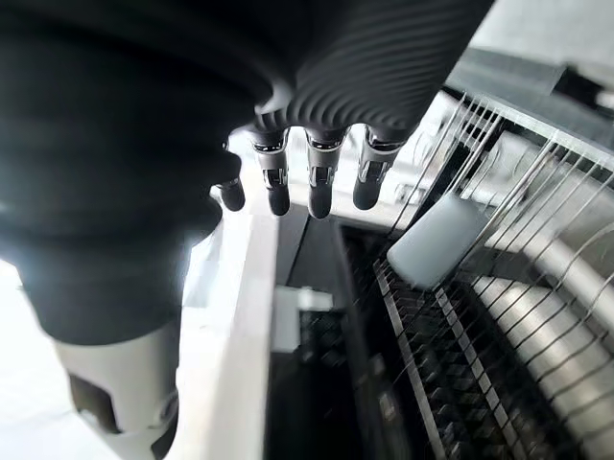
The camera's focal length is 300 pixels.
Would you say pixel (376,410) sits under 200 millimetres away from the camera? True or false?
False
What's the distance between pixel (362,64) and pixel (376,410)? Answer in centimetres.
31.8 centimetres
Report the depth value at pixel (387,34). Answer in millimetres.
64 millimetres
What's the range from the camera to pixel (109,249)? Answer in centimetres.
5.5 centimetres
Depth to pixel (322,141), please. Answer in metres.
0.130 metres
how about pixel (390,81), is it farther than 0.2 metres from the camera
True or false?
False
